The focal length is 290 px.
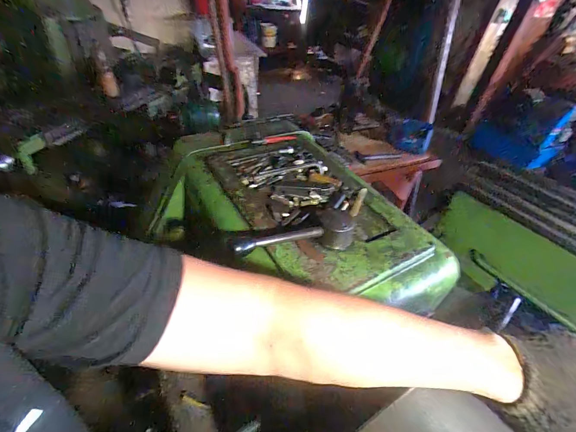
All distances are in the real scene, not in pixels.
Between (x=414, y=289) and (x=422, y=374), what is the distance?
0.792 feet

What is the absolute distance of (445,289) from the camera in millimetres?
545

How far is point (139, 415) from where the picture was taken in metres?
0.636

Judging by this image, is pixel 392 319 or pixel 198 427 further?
pixel 198 427

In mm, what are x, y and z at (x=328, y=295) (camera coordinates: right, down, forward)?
(40, 78, 284)

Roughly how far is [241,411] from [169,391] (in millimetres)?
169

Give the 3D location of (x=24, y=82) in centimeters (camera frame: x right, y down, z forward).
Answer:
(-36.3, -18.4, 40.1)

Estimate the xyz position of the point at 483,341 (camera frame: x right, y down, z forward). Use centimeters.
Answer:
(19.7, 12.7, 29.3)

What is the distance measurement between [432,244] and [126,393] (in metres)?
0.708

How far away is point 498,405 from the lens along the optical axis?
0.286 m

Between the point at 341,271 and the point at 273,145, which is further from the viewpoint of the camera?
the point at 273,145

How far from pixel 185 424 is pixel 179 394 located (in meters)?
0.059

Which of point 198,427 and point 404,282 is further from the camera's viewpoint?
point 198,427

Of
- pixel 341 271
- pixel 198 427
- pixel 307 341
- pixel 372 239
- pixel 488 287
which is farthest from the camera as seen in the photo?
pixel 488 287

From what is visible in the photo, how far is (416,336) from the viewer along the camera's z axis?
11.12 inches

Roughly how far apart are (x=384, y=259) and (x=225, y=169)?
38.8cm

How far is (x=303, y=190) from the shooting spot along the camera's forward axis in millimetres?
604

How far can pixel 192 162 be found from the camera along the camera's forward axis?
67.2cm

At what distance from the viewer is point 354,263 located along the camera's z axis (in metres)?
0.478

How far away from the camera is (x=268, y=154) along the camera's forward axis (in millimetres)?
708

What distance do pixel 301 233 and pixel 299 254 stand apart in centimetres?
3.7

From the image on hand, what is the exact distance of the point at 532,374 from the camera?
0.275m

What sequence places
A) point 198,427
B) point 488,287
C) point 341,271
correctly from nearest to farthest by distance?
point 341,271
point 198,427
point 488,287
